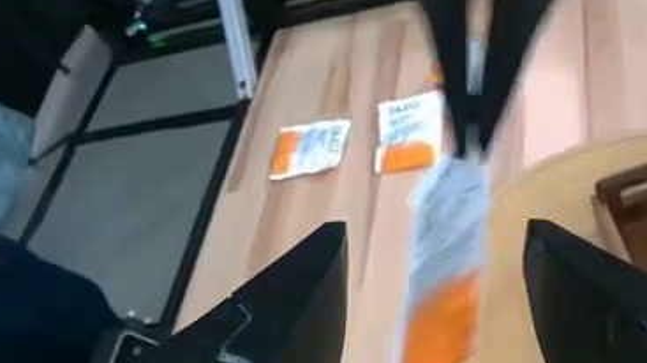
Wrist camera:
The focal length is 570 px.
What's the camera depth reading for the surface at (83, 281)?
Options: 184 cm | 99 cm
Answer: 99 cm
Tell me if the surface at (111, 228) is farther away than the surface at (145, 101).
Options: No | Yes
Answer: No
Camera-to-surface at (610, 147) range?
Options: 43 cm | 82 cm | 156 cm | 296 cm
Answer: 43 cm
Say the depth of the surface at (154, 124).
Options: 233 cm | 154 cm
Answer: 233 cm
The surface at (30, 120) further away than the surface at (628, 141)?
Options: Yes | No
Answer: Yes
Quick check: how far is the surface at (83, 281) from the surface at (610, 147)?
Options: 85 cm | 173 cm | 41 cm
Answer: 85 cm
